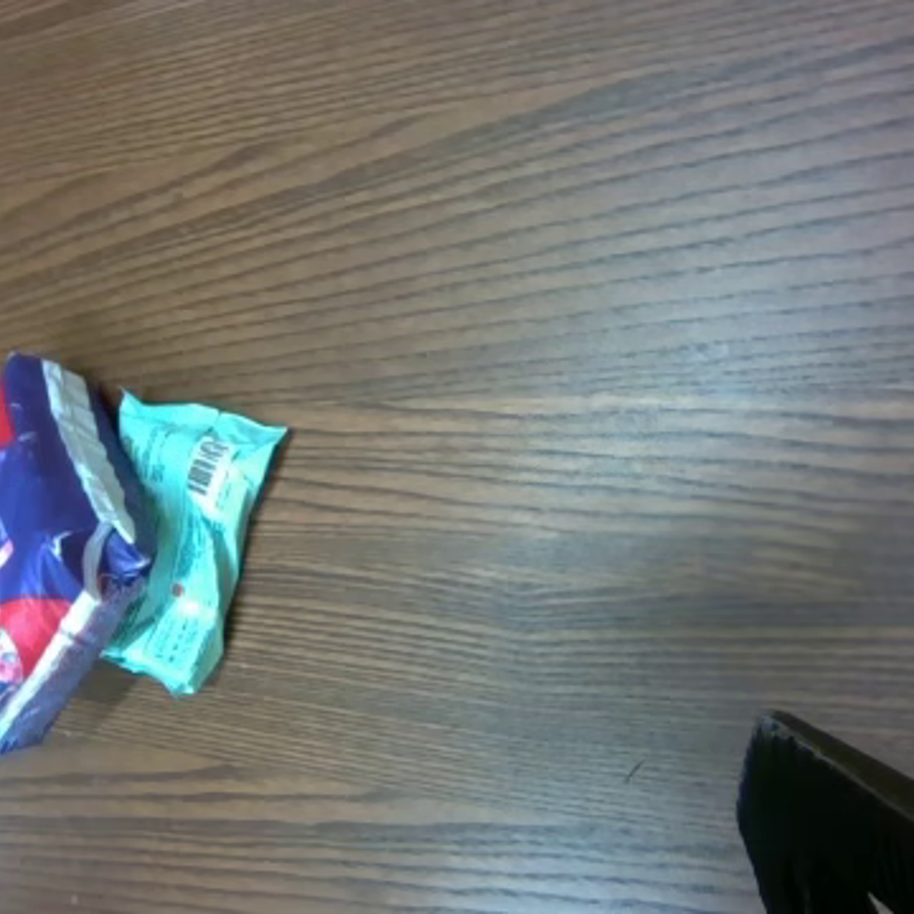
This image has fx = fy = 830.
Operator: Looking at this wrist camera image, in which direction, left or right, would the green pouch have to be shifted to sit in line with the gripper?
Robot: right
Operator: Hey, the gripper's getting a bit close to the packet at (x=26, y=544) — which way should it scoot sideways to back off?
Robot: right
